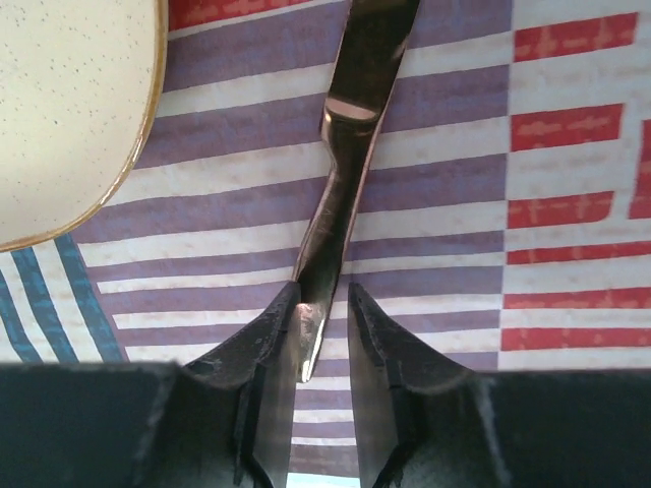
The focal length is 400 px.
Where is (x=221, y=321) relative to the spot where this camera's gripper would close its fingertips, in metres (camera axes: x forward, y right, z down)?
(0.019, -0.044, 0.016)

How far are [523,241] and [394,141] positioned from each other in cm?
5.6

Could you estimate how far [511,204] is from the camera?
0.132 meters

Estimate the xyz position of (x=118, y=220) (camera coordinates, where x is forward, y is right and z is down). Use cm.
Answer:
(15.6, -8.3, -0.9)

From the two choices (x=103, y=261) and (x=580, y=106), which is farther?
(x=103, y=261)

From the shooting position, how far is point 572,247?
135 millimetres

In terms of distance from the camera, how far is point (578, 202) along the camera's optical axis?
12.9cm

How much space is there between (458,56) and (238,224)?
0.093 m

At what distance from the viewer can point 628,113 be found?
0.117m

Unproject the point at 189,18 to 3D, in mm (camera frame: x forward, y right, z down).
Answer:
(124, -44, -71)

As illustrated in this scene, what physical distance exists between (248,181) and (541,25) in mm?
102

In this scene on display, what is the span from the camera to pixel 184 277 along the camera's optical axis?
163 mm

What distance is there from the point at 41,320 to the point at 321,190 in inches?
5.84

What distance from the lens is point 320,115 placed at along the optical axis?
0.130 meters

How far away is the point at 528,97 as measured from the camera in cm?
11.9

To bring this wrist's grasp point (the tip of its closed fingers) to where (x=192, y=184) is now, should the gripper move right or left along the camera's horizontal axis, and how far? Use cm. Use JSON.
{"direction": "left", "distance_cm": 4.8}

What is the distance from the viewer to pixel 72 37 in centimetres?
12.1

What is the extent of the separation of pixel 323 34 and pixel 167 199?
0.082 meters

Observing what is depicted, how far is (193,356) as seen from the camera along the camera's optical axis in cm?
17.8

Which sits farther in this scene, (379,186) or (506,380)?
(379,186)

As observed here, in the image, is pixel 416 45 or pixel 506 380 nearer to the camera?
pixel 506 380

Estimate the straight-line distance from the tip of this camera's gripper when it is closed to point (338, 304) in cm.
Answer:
1.2

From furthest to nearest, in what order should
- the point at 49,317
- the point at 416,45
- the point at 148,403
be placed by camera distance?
the point at 49,317 > the point at 416,45 > the point at 148,403

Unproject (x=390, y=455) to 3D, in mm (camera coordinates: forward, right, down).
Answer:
(63, 10, 34)

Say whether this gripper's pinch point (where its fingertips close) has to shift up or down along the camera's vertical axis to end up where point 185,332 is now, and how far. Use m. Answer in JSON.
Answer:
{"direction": "down", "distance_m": 0.022}

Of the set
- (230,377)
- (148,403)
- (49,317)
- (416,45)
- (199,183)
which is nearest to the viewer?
(148,403)

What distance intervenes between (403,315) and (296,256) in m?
0.048
